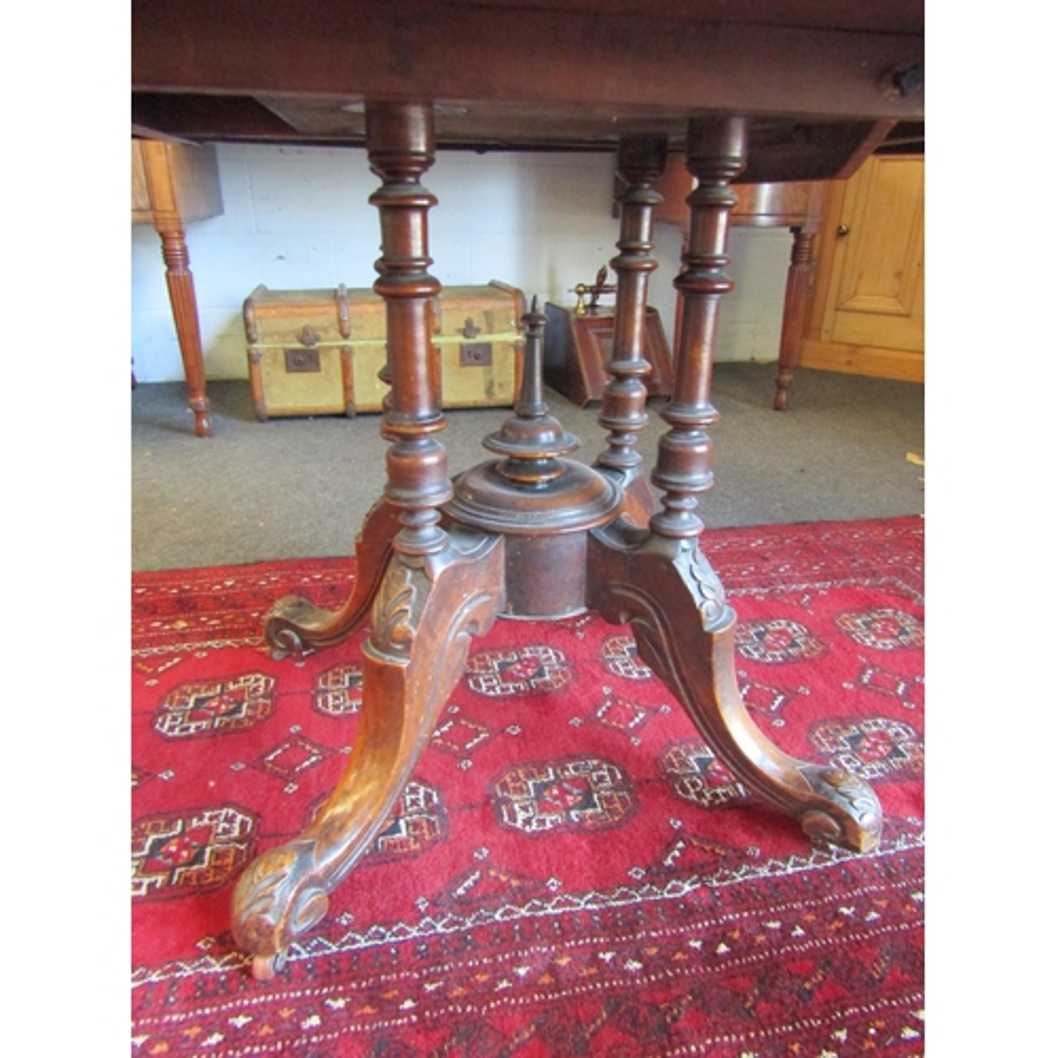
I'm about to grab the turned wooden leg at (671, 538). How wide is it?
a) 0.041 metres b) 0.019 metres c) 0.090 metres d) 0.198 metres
c)
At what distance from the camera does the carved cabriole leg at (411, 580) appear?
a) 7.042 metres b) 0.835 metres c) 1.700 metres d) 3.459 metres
b)
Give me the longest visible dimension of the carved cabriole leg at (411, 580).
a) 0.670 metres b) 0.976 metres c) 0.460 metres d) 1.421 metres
a)
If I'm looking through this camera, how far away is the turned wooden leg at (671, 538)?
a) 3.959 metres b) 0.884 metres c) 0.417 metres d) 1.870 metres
b)
